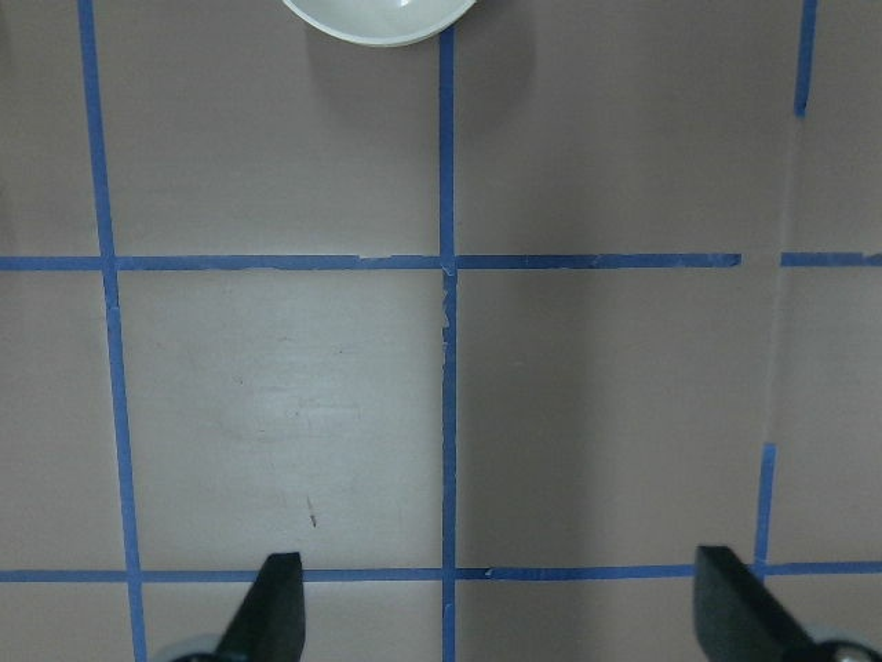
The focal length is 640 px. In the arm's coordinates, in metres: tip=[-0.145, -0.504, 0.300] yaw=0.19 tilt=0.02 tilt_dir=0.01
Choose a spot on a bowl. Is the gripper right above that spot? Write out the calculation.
Bowl: at (360, 21)
Going straight down, the gripper lands at: (454, 363)
Error right in the image ≈ -0.059 m
Error up in the image ≈ 0.230 m
Image right, in the arm's axes = (cos(yaw), sin(yaw)) = (cos(0.19), sin(0.19)) = (0.982, 0.189)
Image up, in the arm's axes = (-sin(yaw), cos(yaw)) = (-0.189, 0.982)
Move = error right · image right + error up · image up = -0.059 · (0.982, 0.189) + 0.230 · (-0.189, 0.982) = (-0.101, 0.215) m
Target = tip + move = (-0.145, -0.504) + (-0.101, 0.215) = (-0.246, -0.289) m
Distance to move = √((-0.101)² + 0.215²) = 0.238 m
Lined up (within 0.02 m)? 0.238 ≥ 0.02, so no
